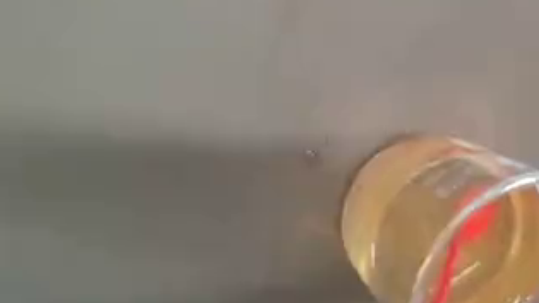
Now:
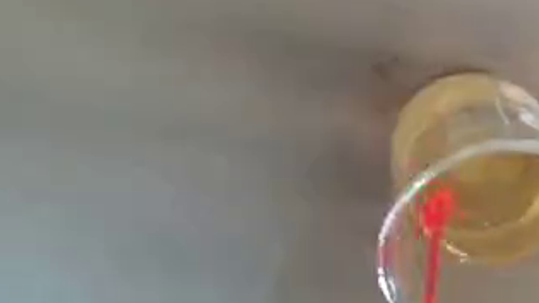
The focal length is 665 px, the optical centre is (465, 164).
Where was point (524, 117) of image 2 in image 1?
[500, 159]
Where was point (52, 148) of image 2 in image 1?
out of view
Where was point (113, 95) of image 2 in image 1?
out of view
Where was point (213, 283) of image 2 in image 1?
out of view
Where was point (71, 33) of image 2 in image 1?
out of view
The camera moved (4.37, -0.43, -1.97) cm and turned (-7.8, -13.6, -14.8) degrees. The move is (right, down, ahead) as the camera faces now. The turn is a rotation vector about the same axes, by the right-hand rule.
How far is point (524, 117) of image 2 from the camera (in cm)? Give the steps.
In image 1: (500, 159)
Lens distortion: small
Without the rotation = (500, 159) rotated by (7.8, 13.6, 14.8) degrees = (675, 97)
Parallax in x = 675 − 524 = 151 px
Pixels from centre = 675 − 465 = 210 px
Depth = (focal length × move right − pixels from centre × move ahead) ÷ parallax = (665 × 4.37 − 210 × (-1.97)) ÷ 151 = (2906.05 − (-413.7)) ÷ 151 = 3319.75 ÷ 151 = 22.0 cm
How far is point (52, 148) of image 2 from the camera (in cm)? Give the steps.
In image 1: out of view, so can't triangulate
Depth by eye ≈ 27.2 cm
